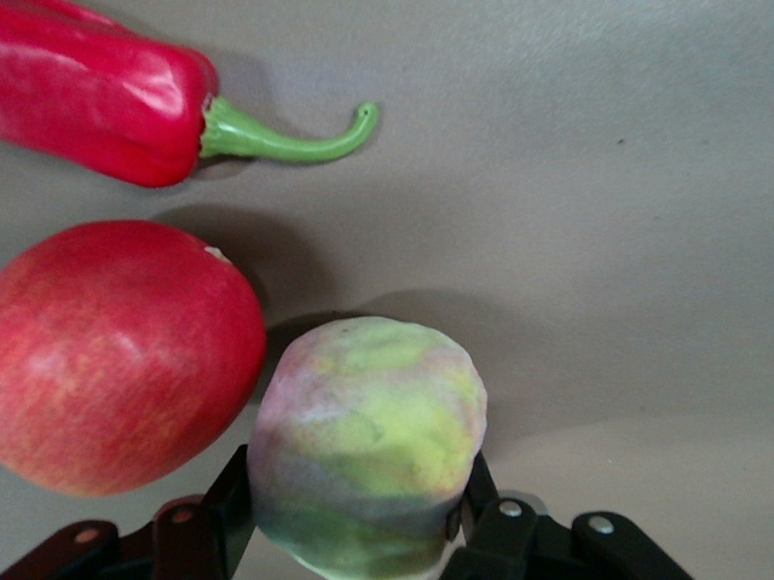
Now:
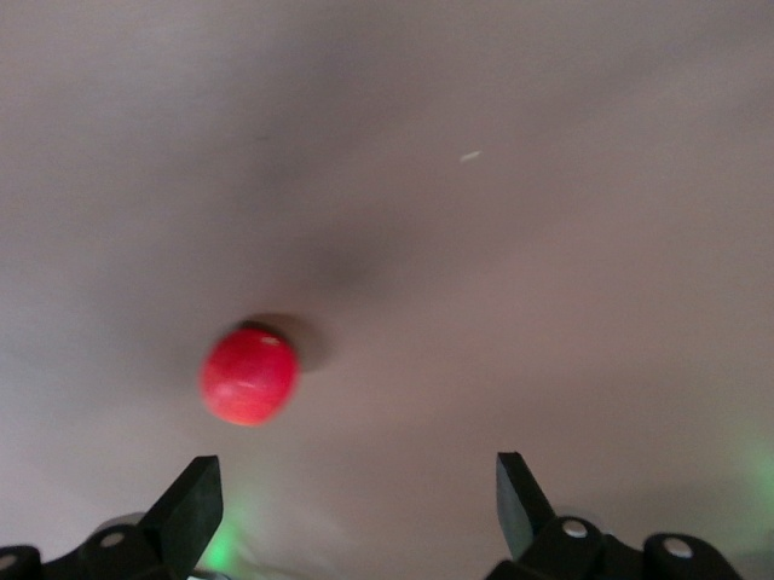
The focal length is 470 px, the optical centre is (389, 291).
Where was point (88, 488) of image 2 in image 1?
out of view
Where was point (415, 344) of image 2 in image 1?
[543, 342]
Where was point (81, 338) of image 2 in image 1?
out of view
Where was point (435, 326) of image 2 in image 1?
[608, 294]
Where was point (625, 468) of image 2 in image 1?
out of view
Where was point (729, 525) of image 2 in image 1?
out of view
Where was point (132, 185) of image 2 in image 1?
out of view
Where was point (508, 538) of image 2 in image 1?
on the gripper
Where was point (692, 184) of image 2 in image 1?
out of view
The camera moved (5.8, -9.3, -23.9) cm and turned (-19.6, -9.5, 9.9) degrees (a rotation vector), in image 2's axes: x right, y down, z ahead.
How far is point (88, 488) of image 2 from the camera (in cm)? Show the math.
In image 1: out of view, so can't triangulate
Depth by eye ≈ 64.7 cm
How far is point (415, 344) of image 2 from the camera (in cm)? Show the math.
In image 1: (543, 342)
Lens distortion: small
With the camera's turn undone = (543, 342) rotated by (19.6, 9.5, -9.9) degrees = (635, 139)
Shift in x = 635 − 415 = 220 px
Pixels from centre = 635 − 389 = 246 px
Depth = (focal length × move right − pixels from centre × move ahead) ÷ shift = (470 × 5.8 − 246 × (-23.9)) ÷ 220 = (2726 − (-5879.4)) ÷ 220 = 8605.4 ÷ 220 = 39.1 cm
